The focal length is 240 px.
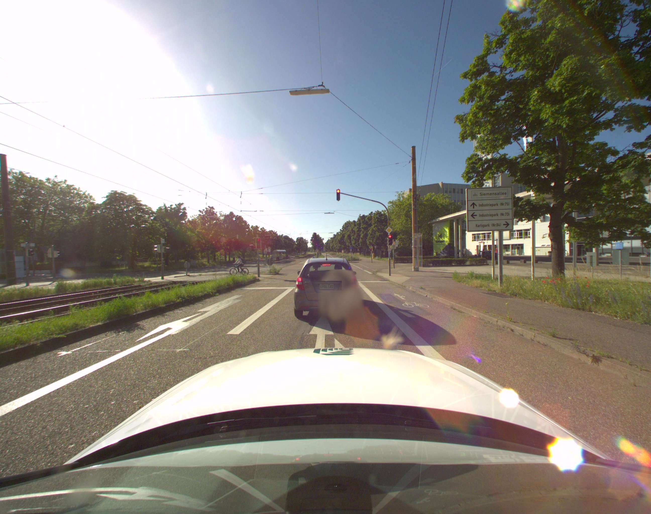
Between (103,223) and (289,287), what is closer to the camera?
(289,287)

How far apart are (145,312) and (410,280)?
42.6ft

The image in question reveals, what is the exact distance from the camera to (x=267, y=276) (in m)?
19.0

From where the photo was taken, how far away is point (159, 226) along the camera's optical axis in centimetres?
4262

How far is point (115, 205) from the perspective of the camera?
132ft

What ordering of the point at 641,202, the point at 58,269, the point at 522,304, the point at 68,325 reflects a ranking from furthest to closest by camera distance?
the point at 58,269 → the point at 641,202 → the point at 522,304 → the point at 68,325

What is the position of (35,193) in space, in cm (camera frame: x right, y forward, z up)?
(-4745, 3927, 994)

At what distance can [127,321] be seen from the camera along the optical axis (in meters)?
5.93

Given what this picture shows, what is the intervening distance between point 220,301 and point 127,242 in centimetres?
3846

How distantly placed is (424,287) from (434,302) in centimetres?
293

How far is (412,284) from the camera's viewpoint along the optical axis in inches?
498

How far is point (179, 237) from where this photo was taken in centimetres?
4556

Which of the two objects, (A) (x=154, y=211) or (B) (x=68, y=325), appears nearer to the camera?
(B) (x=68, y=325)

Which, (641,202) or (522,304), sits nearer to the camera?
(522,304)

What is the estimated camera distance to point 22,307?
916cm

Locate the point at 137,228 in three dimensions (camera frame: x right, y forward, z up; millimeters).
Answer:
(-30919, 39139, 4266)

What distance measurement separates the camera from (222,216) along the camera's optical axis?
75302 mm

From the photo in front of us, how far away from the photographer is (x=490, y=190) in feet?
33.0

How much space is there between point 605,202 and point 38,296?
26.5m

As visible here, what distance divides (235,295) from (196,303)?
1.69 metres

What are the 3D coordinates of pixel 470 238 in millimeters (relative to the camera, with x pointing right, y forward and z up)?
(45288, 78660, 5404)

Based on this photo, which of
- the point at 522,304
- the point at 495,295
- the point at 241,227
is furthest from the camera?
the point at 241,227

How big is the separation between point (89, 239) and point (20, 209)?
15.1 metres
